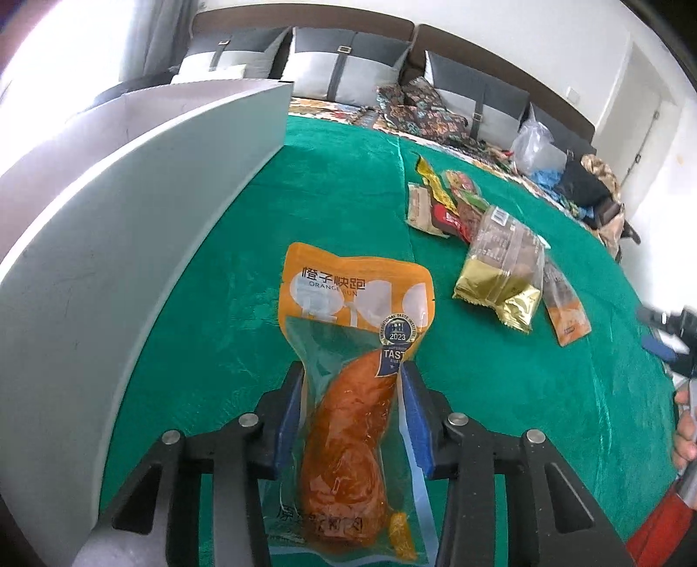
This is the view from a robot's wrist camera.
* **the surface at (453, 387) ↔ the surface at (185, 242) distance:** 8.1 inches
* **the surface at (442, 357) ↔ the surface at (434, 345) distance:** 0.4 inches
* **the surface at (428, 466) ↔ the surface at (230, 102) distance:** 9.5 inches
